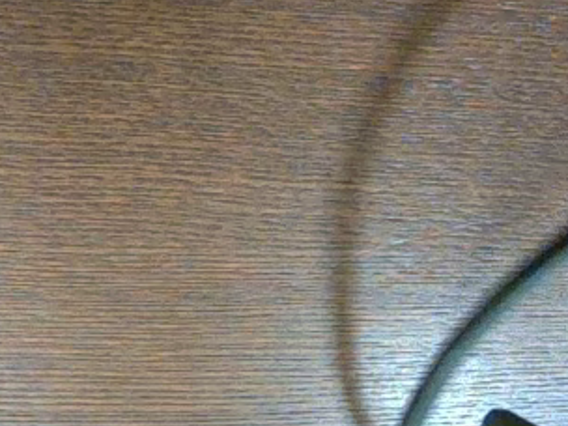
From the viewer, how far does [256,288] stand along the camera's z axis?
0.166 m

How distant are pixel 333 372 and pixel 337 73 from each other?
0.085 metres

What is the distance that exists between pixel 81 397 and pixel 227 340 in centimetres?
4.6

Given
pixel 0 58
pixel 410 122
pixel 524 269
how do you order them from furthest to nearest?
1. pixel 524 269
2. pixel 410 122
3. pixel 0 58

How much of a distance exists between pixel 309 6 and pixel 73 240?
0.082 m

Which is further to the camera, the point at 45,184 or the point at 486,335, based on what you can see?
the point at 486,335

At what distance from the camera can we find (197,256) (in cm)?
16.0

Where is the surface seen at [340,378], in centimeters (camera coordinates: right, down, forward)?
(1.6, 4.9, 18.1)

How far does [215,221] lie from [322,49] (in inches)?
1.96

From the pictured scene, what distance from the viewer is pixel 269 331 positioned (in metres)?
0.172

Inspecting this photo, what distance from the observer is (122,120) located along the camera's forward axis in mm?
144

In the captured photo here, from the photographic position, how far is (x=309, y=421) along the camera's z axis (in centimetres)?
18.5

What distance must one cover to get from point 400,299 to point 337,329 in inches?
0.77

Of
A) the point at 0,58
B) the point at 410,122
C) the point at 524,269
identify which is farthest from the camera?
the point at 524,269

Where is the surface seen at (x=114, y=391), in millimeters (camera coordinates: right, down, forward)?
(-49, 52, 170)

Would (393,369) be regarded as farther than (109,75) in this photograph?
Yes

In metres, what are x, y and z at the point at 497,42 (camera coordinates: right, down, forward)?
(0.050, -0.041, 0.155)

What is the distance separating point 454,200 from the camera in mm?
168

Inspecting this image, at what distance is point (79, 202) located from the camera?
5.87 inches

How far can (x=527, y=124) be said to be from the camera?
164 mm

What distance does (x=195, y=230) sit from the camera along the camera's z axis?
6.19 inches

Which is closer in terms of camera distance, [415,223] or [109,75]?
[109,75]
